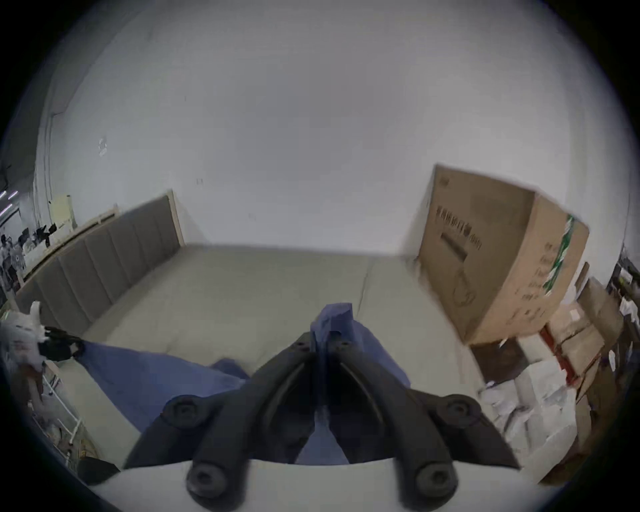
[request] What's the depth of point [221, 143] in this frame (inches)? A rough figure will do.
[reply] 31 inches
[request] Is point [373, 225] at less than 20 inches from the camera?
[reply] No
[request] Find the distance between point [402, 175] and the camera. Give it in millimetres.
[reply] 798 millimetres
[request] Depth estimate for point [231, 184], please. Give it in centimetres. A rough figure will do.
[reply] 90 centimetres
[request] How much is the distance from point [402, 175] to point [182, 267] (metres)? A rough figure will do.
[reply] 1.21 metres
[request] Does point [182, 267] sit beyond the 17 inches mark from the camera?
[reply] Yes
